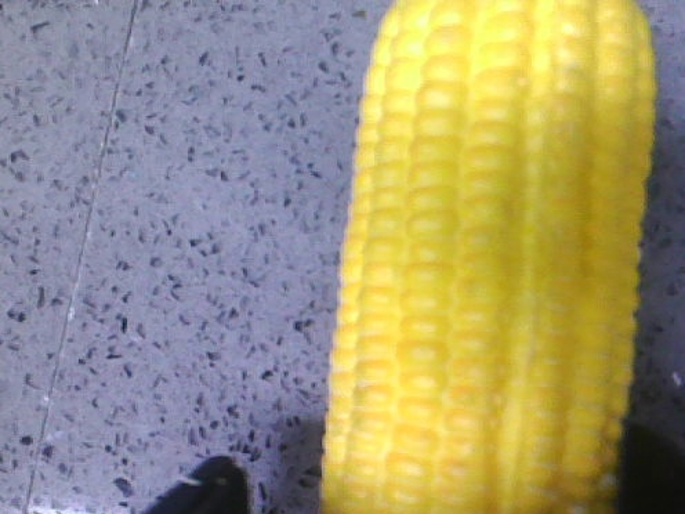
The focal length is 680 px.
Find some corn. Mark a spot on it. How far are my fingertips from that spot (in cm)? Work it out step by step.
Where the fingertips would meet: pixel (443, 502), depth ~ 11.7 cm
Corn: pixel (481, 362), depth ~ 9.8 cm
Ahead = object depth - fingertip depth = 9.8 - 11.7 = -1.9 cm
Right of the fingertips ~ 0.5 cm
Down from the fingertips ~ -2.5 cm
Straight-line distance = sqrt(ahead**2 + right**2 + down**2) = sqrt((-1.9)**2 + 0.5**2 + (-2.5)**2) = 3.2 cm
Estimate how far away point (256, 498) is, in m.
0.14
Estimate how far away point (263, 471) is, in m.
0.14
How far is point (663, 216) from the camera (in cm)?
14.7
